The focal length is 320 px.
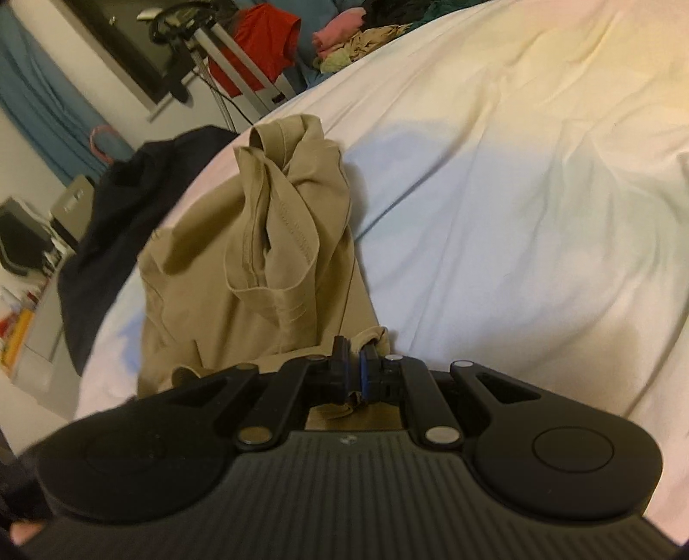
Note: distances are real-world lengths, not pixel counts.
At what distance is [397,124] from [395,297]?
0.15 meters

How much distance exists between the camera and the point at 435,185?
20.6cm

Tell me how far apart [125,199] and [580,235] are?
1.753ft

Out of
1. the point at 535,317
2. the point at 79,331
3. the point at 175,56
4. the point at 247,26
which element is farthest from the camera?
the point at 175,56

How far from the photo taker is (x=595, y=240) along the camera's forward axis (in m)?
0.13

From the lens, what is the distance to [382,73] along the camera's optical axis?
0.34 m

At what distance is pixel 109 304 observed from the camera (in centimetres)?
40.6

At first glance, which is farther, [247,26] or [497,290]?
[247,26]

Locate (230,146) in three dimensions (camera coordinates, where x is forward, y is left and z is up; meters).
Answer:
(0.481, 0.198, 0.200)

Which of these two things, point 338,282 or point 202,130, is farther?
point 202,130

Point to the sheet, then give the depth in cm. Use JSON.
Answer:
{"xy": [516, 194], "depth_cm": 16.7}

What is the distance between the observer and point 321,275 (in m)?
0.16

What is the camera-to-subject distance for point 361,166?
0.24 meters

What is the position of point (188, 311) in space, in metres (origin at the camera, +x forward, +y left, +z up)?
(0.224, 0.124, -0.034)

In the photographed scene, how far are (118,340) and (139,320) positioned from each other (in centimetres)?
5.7

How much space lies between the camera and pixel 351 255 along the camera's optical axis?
19.1cm

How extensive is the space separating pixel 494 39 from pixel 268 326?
0.35m

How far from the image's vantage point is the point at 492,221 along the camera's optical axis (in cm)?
16.6
